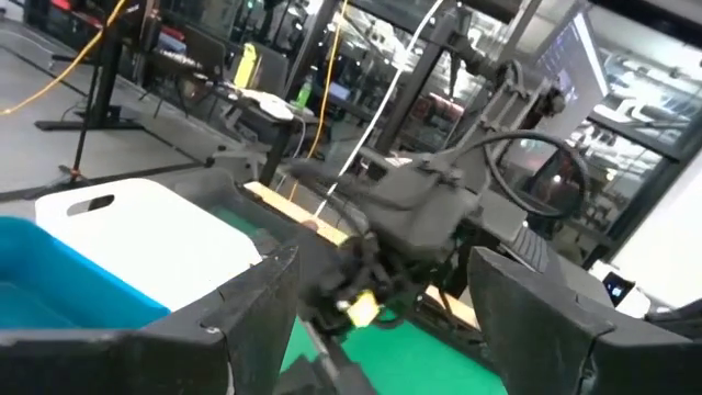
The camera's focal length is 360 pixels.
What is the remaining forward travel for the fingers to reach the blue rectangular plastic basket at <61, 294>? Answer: 0.178 metres
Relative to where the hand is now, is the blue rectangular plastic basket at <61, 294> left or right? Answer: left
